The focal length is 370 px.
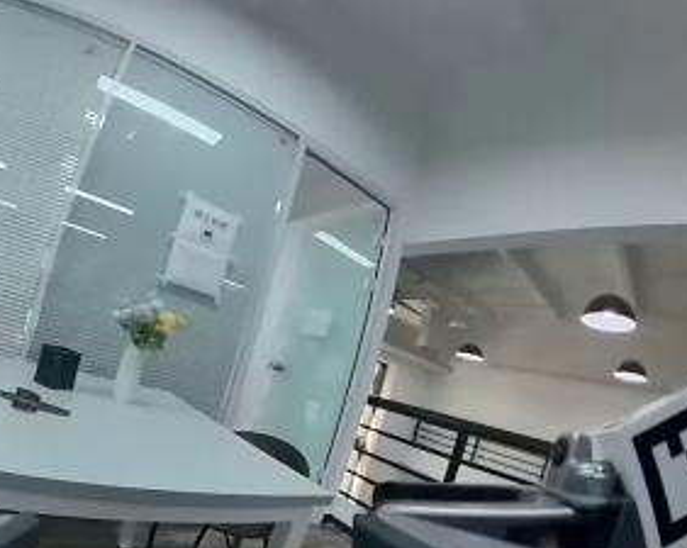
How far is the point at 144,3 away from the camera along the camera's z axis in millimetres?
1646

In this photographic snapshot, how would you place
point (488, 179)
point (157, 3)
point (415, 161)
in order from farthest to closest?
1. point (415, 161)
2. point (488, 179)
3. point (157, 3)

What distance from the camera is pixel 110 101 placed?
1466 mm

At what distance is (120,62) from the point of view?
1.518m

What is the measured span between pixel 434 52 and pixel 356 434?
2968mm

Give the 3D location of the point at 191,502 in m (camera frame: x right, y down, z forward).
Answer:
(-0.216, 0.357, 0.467)

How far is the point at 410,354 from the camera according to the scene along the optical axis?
4.299 metres

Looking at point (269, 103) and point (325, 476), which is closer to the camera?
point (269, 103)

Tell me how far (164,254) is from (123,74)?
939 mm

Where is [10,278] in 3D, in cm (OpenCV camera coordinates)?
(-130.7, -3.8, 108.8)

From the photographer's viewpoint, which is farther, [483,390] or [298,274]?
[483,390]

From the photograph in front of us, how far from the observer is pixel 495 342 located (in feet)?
13.330

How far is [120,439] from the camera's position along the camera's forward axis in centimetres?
57.3

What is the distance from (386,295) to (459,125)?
1491mm

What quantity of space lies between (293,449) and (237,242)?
1090mm

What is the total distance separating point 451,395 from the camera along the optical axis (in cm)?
406.9

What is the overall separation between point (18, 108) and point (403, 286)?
3.609 meters

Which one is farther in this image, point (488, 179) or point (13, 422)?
point (488, 179)

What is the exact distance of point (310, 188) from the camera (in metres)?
2.429

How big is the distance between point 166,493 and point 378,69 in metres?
3.227

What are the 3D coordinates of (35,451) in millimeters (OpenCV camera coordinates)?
(-433, 254, 363)

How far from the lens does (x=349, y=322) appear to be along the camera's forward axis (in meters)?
2.645

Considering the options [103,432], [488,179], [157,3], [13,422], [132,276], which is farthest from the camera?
[488,179]
